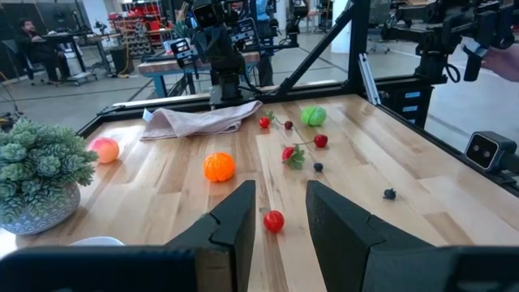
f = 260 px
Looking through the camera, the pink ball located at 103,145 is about 49 centimeters away.
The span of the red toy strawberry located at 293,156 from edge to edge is 4 centimeters.
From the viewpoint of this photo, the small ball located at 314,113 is 57 centimeters away.
